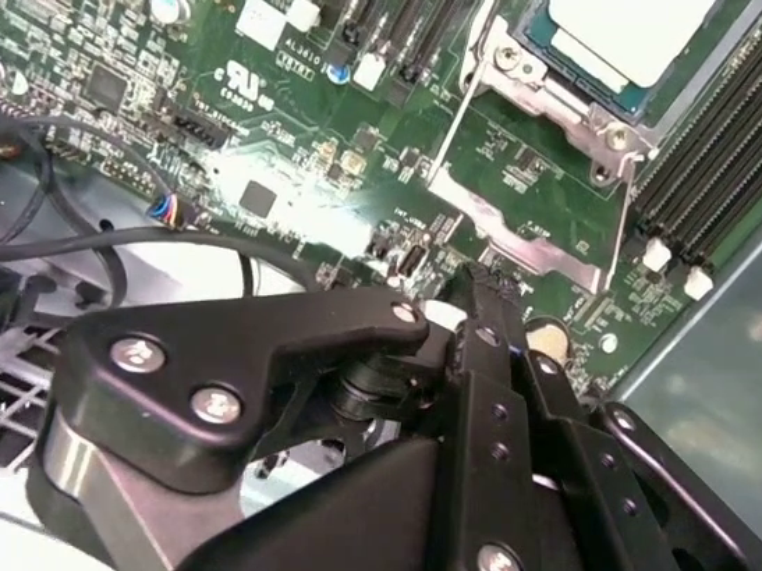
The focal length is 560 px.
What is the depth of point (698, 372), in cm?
20.1
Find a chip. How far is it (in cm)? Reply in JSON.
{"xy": [106, 89], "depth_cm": 18.2}
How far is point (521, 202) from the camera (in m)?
0.202
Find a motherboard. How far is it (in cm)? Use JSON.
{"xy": [592, 149], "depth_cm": 19.0}
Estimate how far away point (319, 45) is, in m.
0.178
